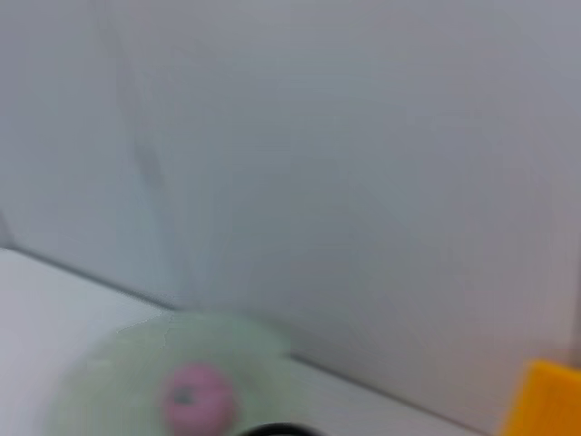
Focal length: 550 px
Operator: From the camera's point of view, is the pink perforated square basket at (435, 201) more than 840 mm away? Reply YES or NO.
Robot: pink perforated square basket not found
Operator: Where in the image can you see the peach?
Robot: (195, 400)
Operator: I need to know: is the plate at (108, 372) nearer the camera than the surface at (408, 104) is? Reply YES or NO.
Robot: NO
